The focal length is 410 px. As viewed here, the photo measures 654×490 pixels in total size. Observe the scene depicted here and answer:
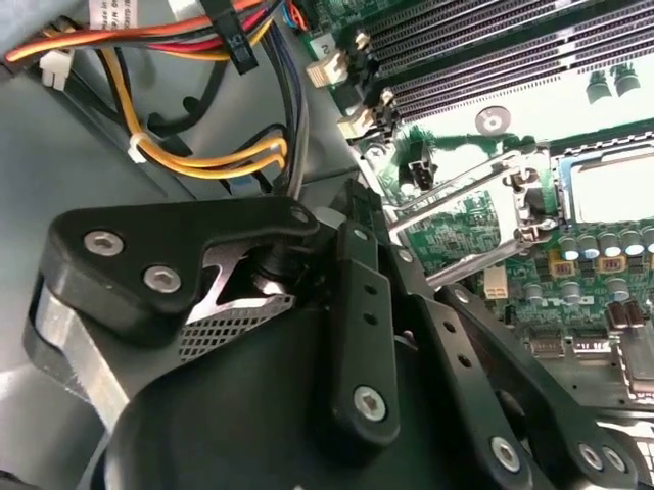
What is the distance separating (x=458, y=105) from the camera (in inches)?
5.07

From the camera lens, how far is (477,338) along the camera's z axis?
0.111 meters

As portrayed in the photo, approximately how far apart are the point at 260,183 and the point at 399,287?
0.358 ft

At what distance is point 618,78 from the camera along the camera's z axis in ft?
0.384

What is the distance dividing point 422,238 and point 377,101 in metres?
0.083

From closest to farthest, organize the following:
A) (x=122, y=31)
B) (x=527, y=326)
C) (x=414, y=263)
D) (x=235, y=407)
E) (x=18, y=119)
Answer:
(x=235, y=407)
(x=122, y=31)
(x=414, y=263)
(x=18, y=119)
(x=527, y=326)

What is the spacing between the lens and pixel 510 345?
0.349 feet

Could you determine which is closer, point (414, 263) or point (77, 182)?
point (414, 263)

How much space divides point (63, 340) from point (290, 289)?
55 millimetres

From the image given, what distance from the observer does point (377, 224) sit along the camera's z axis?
0.141m

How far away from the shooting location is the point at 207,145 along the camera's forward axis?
0.618 feet

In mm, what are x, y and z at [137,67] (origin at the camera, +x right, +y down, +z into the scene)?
(-76, -71, 162)

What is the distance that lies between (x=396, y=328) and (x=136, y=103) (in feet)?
0.486

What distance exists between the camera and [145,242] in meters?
0.079

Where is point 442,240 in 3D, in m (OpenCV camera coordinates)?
(0.056, -0.001, 0.192)

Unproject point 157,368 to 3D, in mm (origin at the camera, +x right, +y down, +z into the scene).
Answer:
(-29, 22, 70)

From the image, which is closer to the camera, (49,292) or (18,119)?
(49,292)

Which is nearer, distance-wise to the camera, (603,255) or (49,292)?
(49,292)

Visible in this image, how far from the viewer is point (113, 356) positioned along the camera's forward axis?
0.223 ft

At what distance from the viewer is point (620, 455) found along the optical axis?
0.086m

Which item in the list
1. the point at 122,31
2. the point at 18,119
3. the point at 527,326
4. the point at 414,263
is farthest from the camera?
the point at 527,326

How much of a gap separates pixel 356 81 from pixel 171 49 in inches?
1.99
